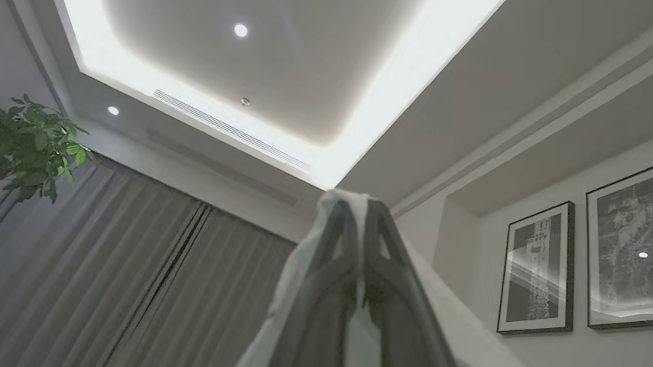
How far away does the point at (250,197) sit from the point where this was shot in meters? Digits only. 3.97
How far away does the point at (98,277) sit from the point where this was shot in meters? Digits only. 3.31
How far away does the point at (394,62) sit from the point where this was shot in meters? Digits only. 2.15
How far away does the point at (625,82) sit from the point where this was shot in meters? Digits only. 1.35
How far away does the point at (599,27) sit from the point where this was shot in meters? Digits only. 1.37
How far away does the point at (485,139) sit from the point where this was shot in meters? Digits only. 2.12
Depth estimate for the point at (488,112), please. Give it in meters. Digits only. 1.94
